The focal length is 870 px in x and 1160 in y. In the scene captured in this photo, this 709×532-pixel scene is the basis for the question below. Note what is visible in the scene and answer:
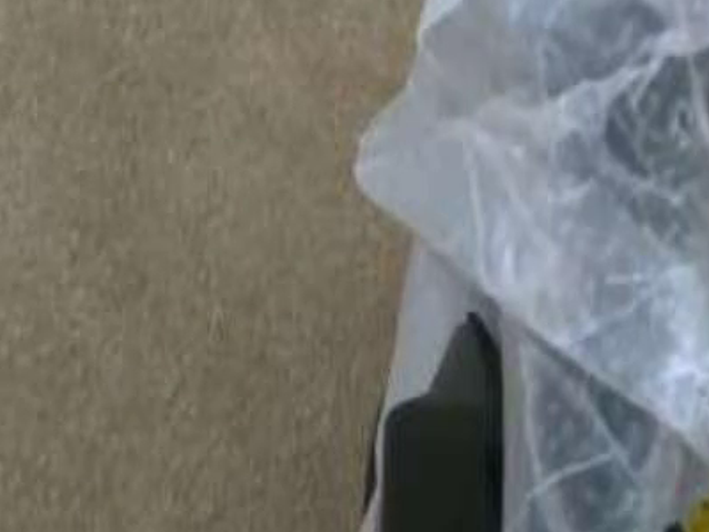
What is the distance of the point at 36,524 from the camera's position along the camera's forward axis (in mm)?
377

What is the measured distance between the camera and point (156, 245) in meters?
0.427

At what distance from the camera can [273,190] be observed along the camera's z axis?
1.472 ft

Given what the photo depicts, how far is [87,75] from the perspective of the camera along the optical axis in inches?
17.58

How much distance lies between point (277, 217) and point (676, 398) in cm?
35.3

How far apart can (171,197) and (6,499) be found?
0.131m

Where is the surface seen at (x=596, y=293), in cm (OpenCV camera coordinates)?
(3.1, 0.3, 10.8)

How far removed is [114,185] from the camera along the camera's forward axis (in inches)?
16.99

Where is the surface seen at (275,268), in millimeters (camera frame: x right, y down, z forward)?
(-38, 2, 436)

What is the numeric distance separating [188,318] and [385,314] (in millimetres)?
96

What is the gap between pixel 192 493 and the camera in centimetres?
39.3

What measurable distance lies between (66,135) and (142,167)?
0.122 feet

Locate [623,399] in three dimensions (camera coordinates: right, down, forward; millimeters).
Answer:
(33, 12, 103)

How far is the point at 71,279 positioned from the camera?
1.355ft

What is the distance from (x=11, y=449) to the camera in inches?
15.13

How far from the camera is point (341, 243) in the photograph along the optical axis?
1.460ft

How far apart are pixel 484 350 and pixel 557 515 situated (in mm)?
31
